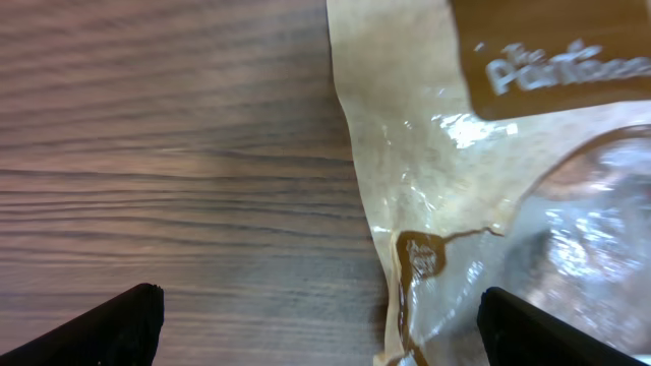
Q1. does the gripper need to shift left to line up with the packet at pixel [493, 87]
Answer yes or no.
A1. no

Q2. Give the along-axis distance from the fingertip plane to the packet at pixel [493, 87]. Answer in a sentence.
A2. Along the gripper's pointing direction, the packet at pixel [493, 87] lies ahead of the fingertips by 4.1cm.

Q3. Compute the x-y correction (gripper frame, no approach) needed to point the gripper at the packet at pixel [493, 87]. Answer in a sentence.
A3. To center the packet at pixel [493, 87] on the tool axis, the gripper moves 5.7cm to the right and 5.4cm up.

